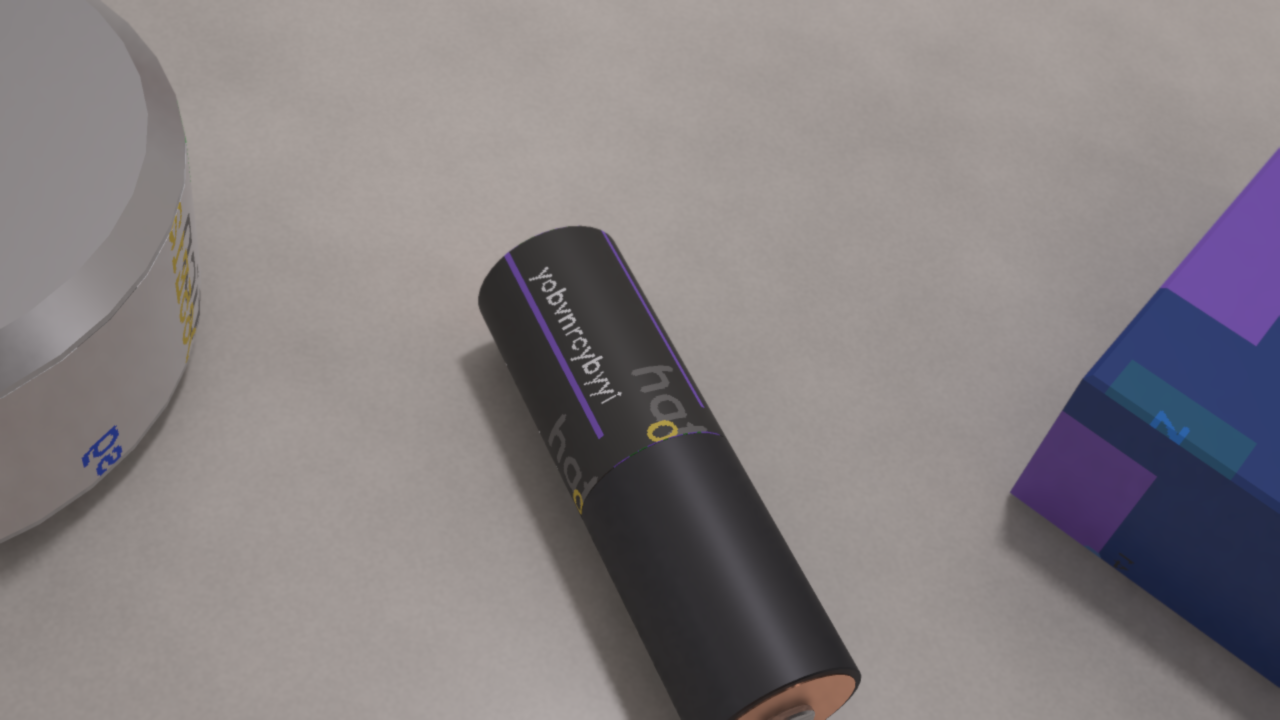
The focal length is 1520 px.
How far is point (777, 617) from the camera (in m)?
0.17
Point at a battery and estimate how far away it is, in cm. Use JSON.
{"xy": [661, 488], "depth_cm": 18.0}
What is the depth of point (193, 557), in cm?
18.7
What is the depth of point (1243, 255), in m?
0.21
